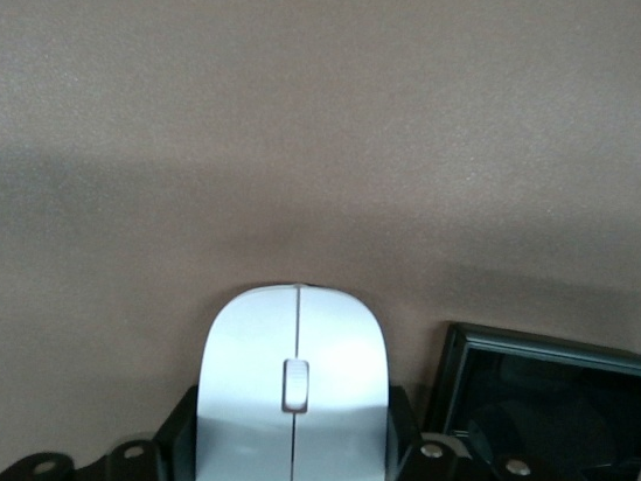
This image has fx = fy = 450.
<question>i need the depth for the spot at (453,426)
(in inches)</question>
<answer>About 5.4 inches.</answer>
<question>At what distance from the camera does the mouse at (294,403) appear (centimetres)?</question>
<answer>About 12.7 centimetres.</answer>
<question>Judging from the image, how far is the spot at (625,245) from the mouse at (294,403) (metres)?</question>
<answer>About 0.121 metres.</answer>
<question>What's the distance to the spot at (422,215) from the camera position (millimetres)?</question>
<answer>About 145 millimetres.</answer>
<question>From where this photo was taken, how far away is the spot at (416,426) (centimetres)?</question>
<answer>About 12.7 centimetres.</answer>
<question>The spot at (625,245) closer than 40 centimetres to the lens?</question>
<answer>Yes.</answer>
